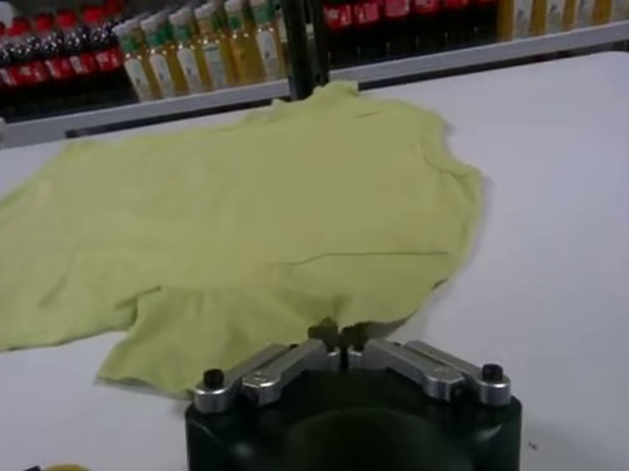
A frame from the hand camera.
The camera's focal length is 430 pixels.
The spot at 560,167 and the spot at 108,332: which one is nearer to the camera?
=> The spot at 108,332
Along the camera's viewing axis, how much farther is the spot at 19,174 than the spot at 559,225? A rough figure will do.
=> Roughly 290 mm
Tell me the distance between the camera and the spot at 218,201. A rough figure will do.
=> Roughly 419 mm
